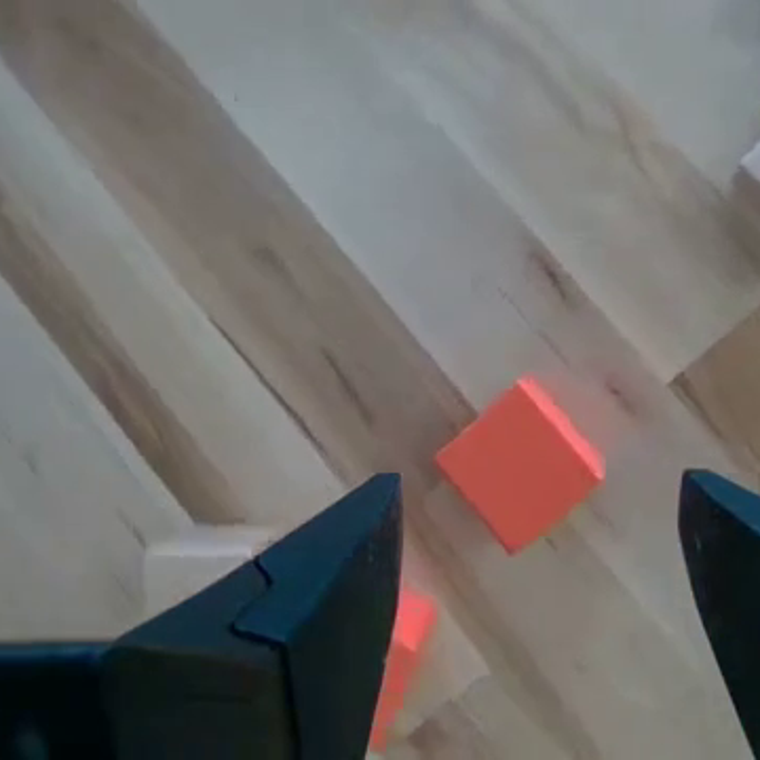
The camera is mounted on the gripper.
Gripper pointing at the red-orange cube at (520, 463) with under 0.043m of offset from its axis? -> Yes
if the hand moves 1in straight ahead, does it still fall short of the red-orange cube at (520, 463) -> Yes
